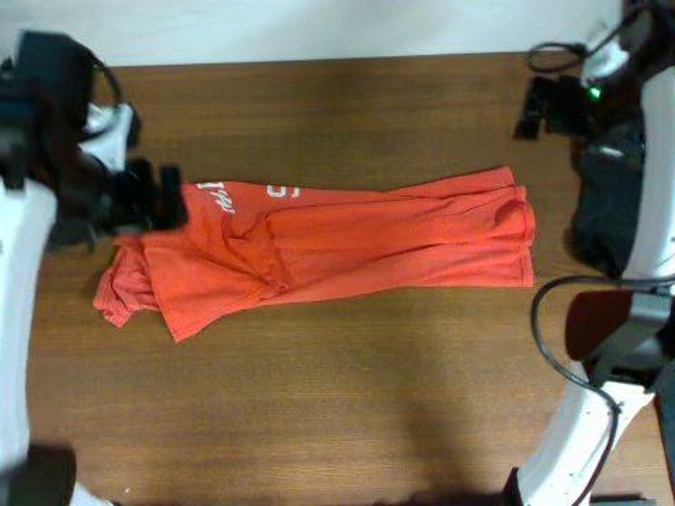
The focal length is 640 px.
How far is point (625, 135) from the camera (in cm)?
67.7
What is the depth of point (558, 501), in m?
0.657
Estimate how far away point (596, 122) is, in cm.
64.9
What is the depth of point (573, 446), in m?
0.616
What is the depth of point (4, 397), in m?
0.414
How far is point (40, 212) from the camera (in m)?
0.431
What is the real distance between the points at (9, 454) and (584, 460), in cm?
51.7
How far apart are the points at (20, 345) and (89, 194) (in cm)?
14.8
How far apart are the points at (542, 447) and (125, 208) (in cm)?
48.7
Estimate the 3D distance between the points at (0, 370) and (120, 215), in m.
0.206
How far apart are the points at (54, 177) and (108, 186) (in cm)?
10.6
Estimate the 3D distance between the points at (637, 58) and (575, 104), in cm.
13.3
